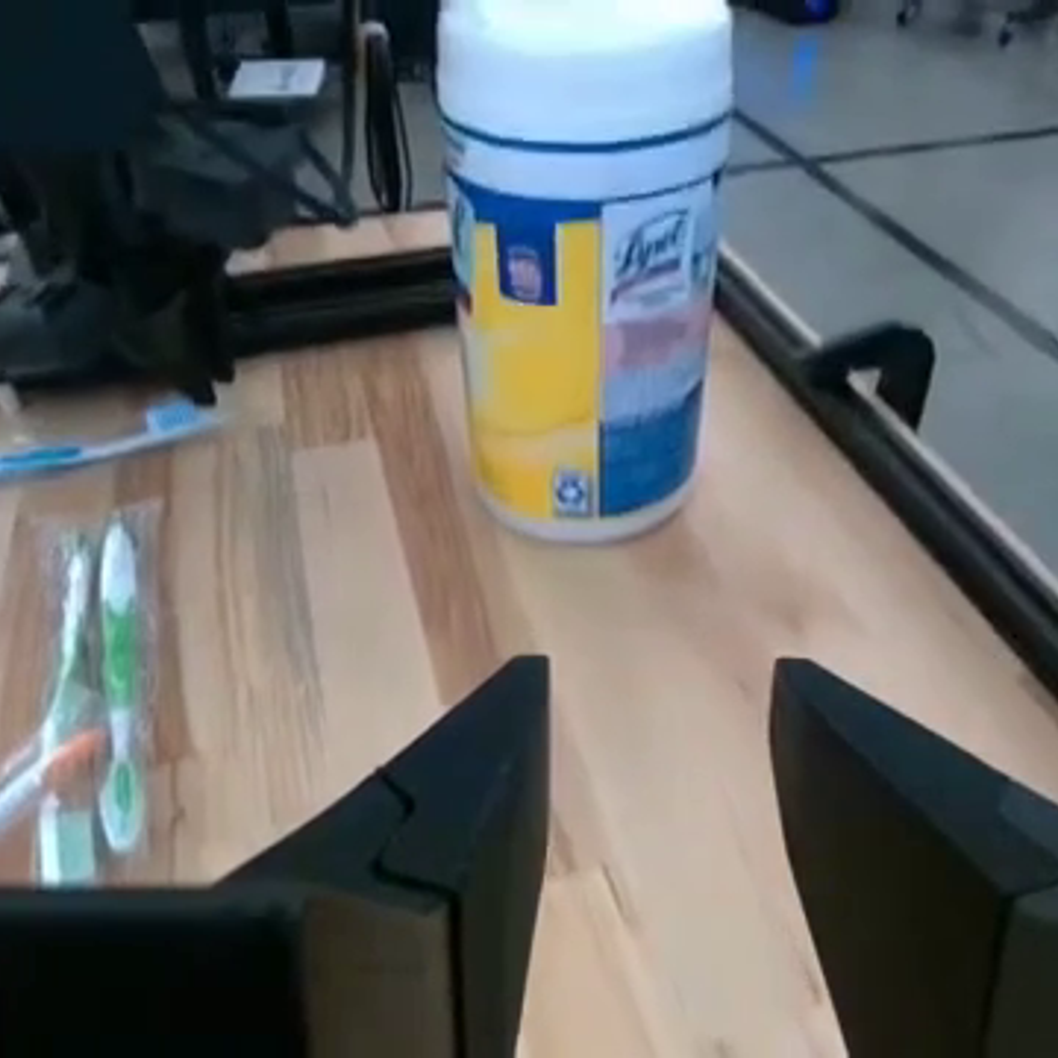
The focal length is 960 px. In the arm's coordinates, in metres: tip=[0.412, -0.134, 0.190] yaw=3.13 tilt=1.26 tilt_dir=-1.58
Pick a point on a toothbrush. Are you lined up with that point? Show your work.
Toothbrush: pixel (121, 792)
Where the gripper would land if lowered straight down: below the image
Error right in the image ≈ -0.169 m
Error up in the image ≈ 0.130 m
Image right, in the arm's axes = (cos(yaw), sin(yaw)) = (cos(3.13), sin(3.13)) = (-1.000, 0.012)
Image up, in the arm's axes = (-sin(yaw), cos(yaw)) = (-0.012, -1.000)
Move = error right × image right + error up × image up = -0.169 × (-1.000, 0.012) + 0.130 × (-0.012, -1.000) = (0.167, -0.132) m
New position = tip + move = (0.412, -0.134) + (0.167, -0.132) = (0.579, -0.266) m
Length of the move = √(0.167² + (-0.132)²) = 0.213 m
Lined up (within 0.02 m)? 0.213 ≥ 0.02, so no
